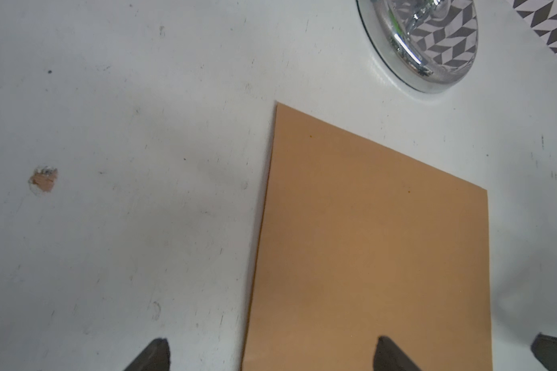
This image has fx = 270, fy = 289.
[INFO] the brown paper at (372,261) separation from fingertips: 14.2 centimeters.
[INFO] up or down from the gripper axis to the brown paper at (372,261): Down.
